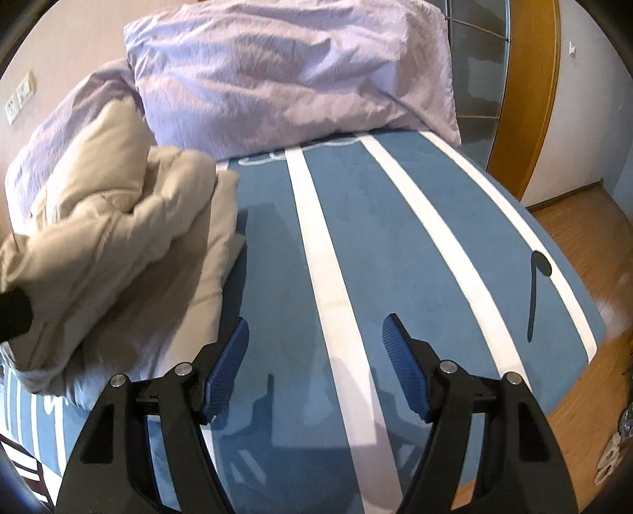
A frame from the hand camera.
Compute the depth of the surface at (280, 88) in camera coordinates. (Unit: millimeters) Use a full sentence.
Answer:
Looking through the camera, the surface at (280, 88) is about 325 millimetres away.
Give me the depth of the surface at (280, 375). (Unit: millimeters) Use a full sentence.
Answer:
From the viewpoint of this photo, the surface at (280, 375) is 173 millimetres away.
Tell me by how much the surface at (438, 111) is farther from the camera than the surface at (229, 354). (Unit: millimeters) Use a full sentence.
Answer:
The additional distance from the camera to the surface at (438, 111), beyond the surface at (229, 354), is 301 millimetres.
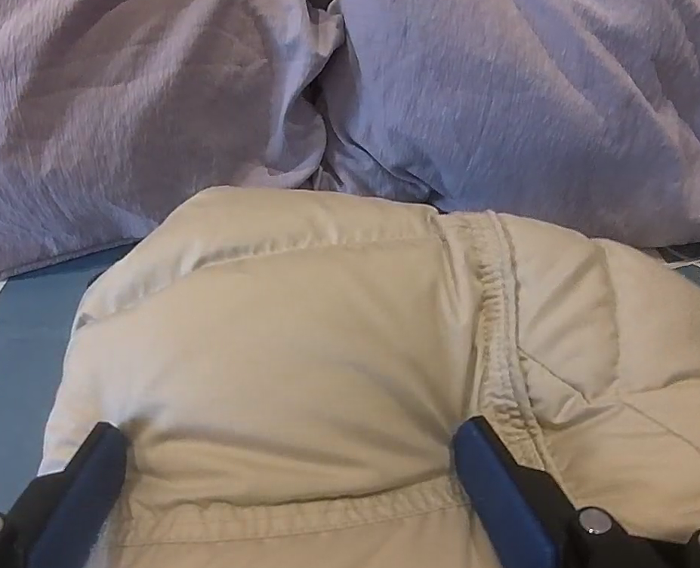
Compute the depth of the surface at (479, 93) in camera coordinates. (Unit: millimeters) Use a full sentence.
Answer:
Looking through the camera, the surface at (479, 93) is about 261 millimetres away.
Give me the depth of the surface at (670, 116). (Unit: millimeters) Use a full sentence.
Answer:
From the viewpoint of this photo, the surface at (670, 116) is 274 millimetres away.
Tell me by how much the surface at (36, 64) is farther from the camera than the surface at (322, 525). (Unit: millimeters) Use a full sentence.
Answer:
The additional distance from the camera to the surface at (36, 64), beyond the surface at (322, 525), is 104 millimetres.
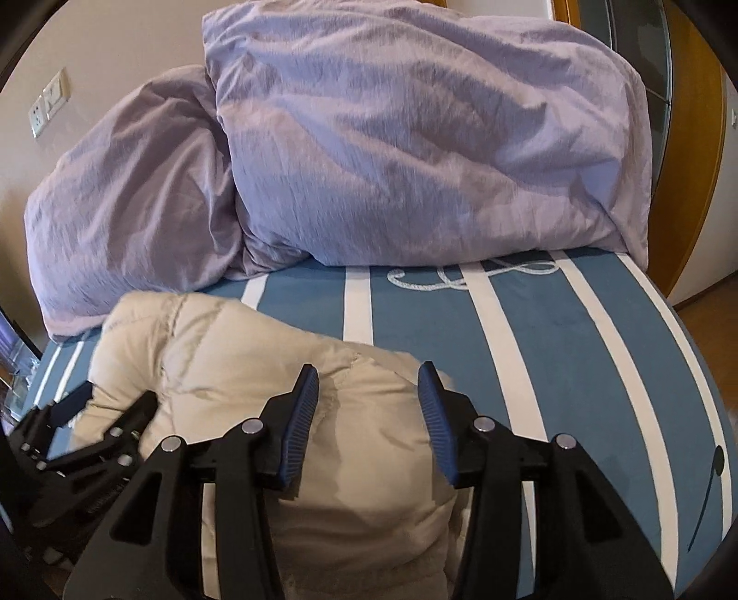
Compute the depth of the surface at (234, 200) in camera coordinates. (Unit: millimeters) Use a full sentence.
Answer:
Looking through the camera, the surface at (234, 200) is about 312 millimetres away.
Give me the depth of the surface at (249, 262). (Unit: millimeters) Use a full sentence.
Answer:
From the viewpoint of this photo, the surface at (249, 262) is 350 millimetres away.
